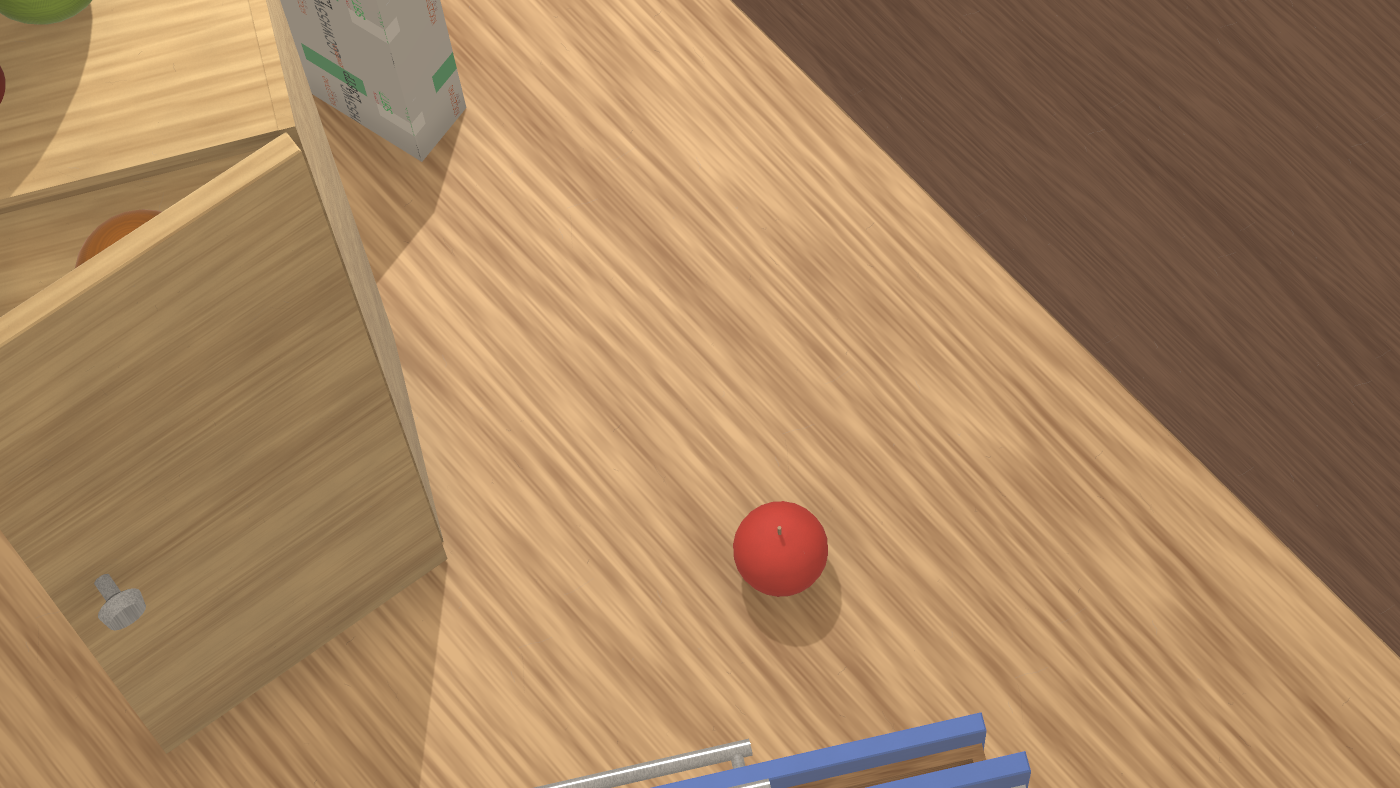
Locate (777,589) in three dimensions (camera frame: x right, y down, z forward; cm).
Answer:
(5.1, 12.8, 192.0)

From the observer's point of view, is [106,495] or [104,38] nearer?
[104,38]

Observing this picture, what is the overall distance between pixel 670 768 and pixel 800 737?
0.409 feet

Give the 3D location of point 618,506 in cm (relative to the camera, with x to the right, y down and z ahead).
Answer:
(-5.5, 7.6, 198.6)

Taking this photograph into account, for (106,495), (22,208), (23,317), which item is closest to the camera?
(23,317)

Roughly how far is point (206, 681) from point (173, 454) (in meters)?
0.310

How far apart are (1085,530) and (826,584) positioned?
0.178 m

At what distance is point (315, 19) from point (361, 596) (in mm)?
396

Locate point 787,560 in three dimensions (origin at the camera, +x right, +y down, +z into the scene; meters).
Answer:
(0.057, 0.108, 1.908)

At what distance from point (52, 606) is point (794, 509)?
50.6 cm

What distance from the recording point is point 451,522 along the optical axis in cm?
198.7

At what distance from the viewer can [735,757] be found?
1825mm

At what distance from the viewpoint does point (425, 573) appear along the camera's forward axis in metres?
1.969

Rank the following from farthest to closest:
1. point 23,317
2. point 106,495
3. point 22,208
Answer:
point 22,208
point 106,495
point 23,317

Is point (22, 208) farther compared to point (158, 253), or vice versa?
point (22, 208)

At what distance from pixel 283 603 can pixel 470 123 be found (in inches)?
16.74

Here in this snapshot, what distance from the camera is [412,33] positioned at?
196.9cm

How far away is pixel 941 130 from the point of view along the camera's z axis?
2884 mm

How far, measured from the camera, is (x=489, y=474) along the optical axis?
2000 millimetres

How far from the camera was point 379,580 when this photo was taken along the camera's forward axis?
1928 mm

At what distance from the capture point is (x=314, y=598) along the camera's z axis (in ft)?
6.179

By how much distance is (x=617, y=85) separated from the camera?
6.946ft

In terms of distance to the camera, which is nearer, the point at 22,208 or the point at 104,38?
the point at 104,38
